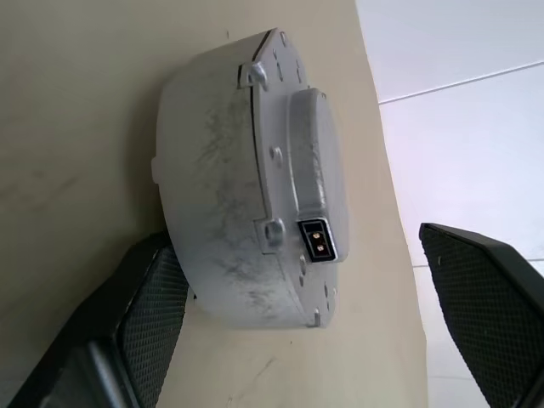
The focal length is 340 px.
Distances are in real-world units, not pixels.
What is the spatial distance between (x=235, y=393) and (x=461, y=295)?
0.080m

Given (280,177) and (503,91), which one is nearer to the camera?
(280,177)

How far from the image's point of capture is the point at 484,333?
0.071m

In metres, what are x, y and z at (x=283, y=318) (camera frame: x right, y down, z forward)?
(0.003, 0.030, 0.090)

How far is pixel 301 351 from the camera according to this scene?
176mm

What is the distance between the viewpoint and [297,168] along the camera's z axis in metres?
0.083

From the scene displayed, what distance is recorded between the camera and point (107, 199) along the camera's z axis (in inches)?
3.34

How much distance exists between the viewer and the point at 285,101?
0.086m

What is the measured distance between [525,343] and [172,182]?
0.076 meters

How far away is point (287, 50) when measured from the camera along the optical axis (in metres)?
0.100

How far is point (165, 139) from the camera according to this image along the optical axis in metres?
0.075

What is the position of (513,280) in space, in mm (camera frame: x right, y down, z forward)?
(45, 14, 62)

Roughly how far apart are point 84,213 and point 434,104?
645 millimetres

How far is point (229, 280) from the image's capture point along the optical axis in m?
0.080

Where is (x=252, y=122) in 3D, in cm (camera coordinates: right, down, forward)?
(-0.4, -1.8, 7.2)

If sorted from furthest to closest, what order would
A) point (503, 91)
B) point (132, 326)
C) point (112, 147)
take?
1. point (503, 91)
2. point (112, 147)
3. point (132, 326)

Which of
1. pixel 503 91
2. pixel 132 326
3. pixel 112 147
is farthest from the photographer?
pixel 503 91

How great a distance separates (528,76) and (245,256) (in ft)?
2.182

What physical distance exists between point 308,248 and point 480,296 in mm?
41

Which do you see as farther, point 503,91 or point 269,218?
point 503,91

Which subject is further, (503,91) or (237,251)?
(503,91)

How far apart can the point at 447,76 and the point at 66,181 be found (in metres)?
0.642

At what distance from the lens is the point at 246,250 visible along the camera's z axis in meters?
0.075
